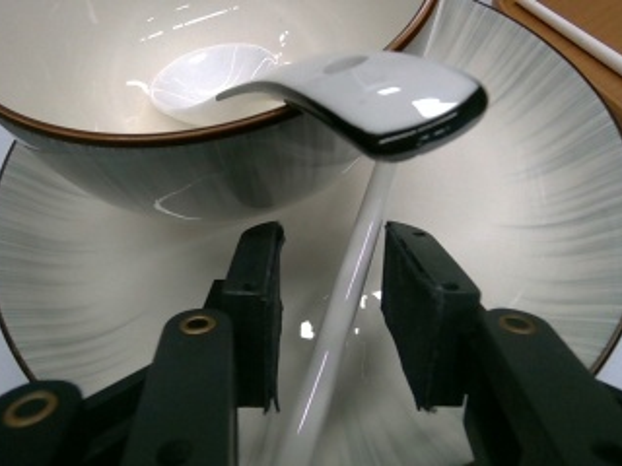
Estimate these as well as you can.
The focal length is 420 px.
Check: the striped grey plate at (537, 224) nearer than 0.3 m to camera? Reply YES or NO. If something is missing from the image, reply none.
YES.
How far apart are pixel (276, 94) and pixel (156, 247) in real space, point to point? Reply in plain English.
Going straight from pixel (276, 94) to pixel (156, 247) covers 0.09 m.
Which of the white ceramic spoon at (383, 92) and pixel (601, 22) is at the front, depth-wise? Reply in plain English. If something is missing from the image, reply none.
Between the white ceramic spoon at (383, 92) and pixel (601, 22), the one more in the foreground is the white ceramic spoon at (383, 92).
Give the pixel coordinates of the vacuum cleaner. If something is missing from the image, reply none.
none
